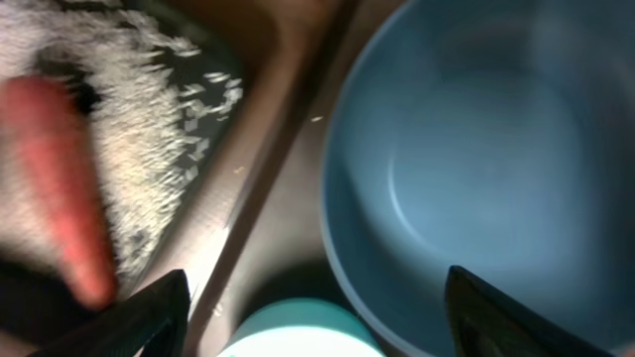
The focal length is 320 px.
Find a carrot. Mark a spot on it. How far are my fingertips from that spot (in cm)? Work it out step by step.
Where the fingertips would meet: pixel (313, 295), depth: about 9.5 cm
Carrot: pixel (41, 117), depth: about 15.6 cm
Forward = object depth - fingertip depth = 15.6 - 9.5 = 6.1 cm
Right of the fingertips: about -13.4 cm
Down from the fingertips: about -6.4 cm
Distance = sqrt(forward^2 + right^2 + down^2) = sqrt(6.1^2 + (-13.4)^2 + (-6.4)^2) = 16.1 cm
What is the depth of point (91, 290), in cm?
18.4
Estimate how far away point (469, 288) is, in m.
0.081
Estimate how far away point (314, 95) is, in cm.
18.3
